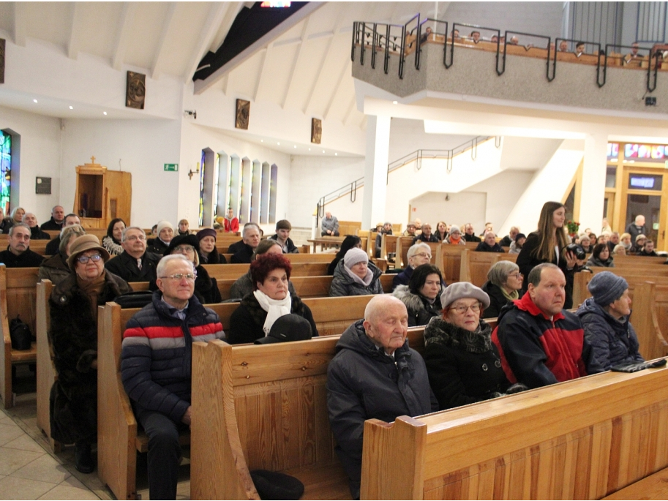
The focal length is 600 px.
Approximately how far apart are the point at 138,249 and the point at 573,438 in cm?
357

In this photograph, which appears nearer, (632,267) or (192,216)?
(632,267)

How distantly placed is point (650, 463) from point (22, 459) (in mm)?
2953

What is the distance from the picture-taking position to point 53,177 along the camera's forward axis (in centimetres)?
1503

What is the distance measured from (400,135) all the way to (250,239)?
18.4 meters

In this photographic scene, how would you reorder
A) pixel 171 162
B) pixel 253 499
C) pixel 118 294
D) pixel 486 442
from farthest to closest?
pixel 171 162 > pixel 118 294 > pixel 253 499 > pixel 486 442

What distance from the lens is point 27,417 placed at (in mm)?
3748

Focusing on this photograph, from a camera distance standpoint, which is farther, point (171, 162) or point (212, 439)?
point (171, 162)

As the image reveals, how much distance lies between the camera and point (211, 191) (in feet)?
59.2

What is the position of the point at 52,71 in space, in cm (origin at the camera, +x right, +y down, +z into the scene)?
(-579, -369, 1236)

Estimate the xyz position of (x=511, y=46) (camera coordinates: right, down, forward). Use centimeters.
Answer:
(343, -394, 1147)

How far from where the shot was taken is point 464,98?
1127cm

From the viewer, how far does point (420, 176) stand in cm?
1860

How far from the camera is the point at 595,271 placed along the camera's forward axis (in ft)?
18.9

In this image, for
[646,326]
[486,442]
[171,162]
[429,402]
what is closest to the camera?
[486,442]

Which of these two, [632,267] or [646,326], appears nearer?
[646,326]

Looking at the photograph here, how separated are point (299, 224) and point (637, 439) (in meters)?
21.7

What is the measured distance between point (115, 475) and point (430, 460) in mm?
1922

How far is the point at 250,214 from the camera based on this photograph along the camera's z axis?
20762 millimetres

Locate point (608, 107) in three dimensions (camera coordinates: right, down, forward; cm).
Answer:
(550, -288, 1189)

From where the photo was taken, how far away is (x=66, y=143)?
1531 cm

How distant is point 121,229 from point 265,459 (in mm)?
4578

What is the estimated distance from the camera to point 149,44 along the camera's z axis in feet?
45.0
